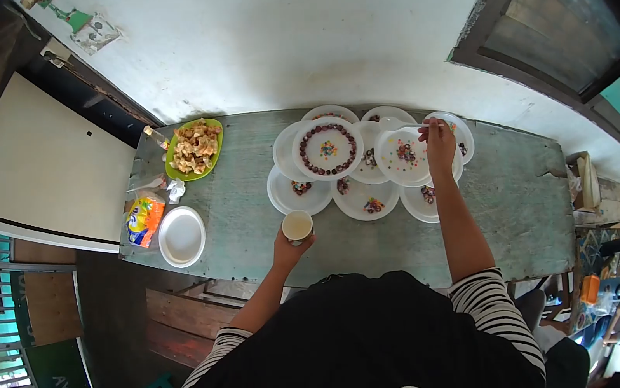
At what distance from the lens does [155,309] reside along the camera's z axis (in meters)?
0.92

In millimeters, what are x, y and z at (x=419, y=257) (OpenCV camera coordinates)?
(332, 186, 650)

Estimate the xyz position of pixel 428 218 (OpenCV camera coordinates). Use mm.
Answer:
(367, 70, 673)

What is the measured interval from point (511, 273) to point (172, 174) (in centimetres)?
129.5

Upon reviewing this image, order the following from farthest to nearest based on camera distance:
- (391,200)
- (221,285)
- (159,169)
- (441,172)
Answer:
(221,285), (159,169), (391,200), (441,172)

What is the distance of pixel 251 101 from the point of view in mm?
789

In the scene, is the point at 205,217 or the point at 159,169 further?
the point at 159,169

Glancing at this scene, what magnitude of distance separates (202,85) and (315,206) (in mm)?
539

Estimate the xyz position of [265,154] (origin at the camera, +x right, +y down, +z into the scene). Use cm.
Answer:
(-15.0, -13.5, 79.0)

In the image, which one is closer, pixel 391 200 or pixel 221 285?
pixel 391 200

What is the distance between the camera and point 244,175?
782mm

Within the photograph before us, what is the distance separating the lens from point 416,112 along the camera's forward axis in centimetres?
77.9

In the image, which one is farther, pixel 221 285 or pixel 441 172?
pixel 221 285

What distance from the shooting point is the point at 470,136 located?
2.334 ft

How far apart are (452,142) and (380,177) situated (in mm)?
300

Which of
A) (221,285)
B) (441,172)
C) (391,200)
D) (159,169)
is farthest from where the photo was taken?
(221,285)

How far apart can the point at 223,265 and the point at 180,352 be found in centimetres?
62.4

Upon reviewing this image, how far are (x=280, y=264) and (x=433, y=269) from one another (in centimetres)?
46.0

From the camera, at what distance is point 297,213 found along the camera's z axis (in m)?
0.56

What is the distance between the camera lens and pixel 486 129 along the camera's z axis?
0.73 m

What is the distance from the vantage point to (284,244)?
58.5cm

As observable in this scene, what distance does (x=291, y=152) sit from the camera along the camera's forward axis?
0.73 m

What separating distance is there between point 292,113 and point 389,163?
0.38 metres
